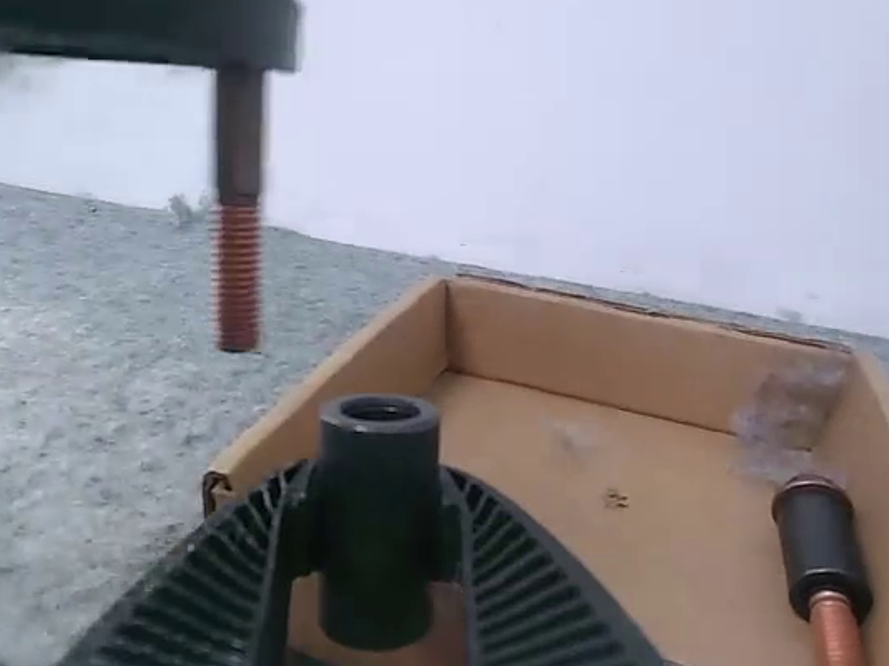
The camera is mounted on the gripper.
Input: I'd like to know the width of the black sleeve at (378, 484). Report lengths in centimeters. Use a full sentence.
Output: Edge to edge, the black sleeve at (378, 484) spans 1.9 centimeters.
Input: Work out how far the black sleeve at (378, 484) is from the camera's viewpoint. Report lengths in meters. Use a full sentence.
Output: Seen from the camera, the black sleeve at (378, 484) lies at a depth of 0.110 meters.
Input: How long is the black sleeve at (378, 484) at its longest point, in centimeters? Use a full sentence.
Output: Based on the photo, the length of the black sleeve at (378, 484) is estimated at 4.0 centimeters.
